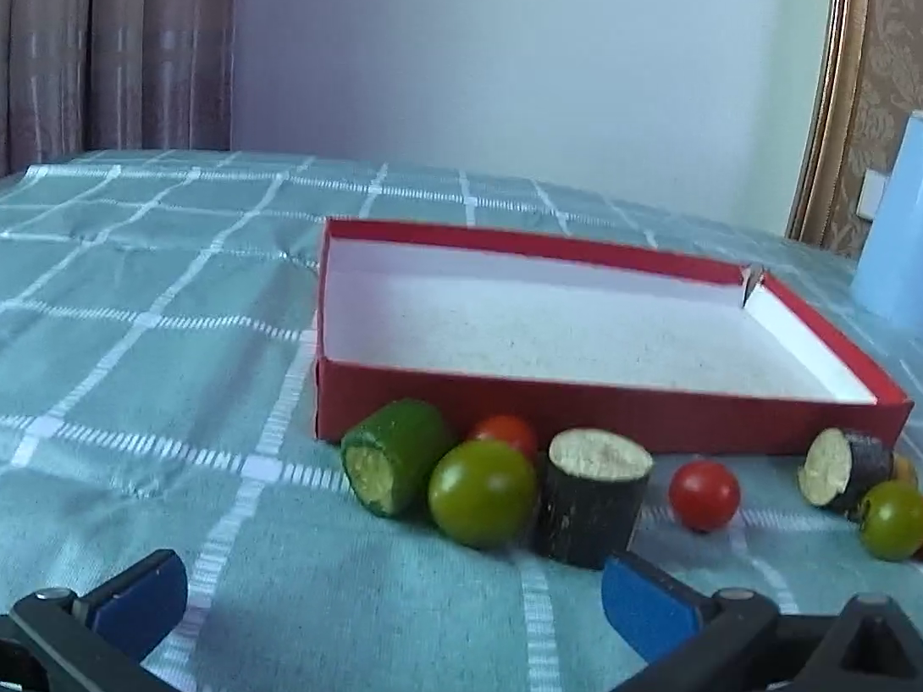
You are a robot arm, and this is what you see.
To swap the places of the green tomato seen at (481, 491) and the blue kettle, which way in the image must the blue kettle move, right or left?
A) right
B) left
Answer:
B)
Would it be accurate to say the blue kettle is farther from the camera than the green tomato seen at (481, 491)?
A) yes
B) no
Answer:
A)
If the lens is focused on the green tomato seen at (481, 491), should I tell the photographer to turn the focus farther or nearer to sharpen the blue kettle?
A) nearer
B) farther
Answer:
B)
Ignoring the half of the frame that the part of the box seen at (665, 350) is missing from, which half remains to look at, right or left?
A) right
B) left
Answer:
A)
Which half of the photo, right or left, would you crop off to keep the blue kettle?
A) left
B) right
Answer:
A)
